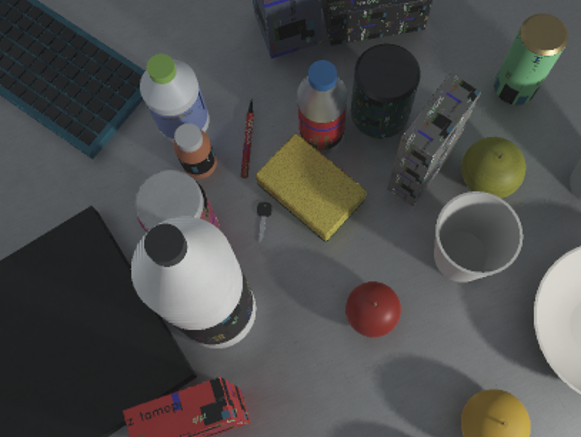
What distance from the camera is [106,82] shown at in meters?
0.921

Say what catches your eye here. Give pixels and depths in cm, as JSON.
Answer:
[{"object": "box", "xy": [376, 0], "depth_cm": 87.5}]

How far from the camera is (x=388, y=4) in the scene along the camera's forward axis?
87.3cm

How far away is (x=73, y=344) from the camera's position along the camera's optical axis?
81.4 cm

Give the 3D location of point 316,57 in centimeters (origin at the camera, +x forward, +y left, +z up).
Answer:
(93.6, -3.3, 20.8)

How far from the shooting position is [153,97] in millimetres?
808

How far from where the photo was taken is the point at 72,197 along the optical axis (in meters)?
0.894

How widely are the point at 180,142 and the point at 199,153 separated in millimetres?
27

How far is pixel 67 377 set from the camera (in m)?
0.804

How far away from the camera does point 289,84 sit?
927 millimetres

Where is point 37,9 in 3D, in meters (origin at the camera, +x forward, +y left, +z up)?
(0.952, 0.330, 0.274)

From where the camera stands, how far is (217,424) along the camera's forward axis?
0.639 m
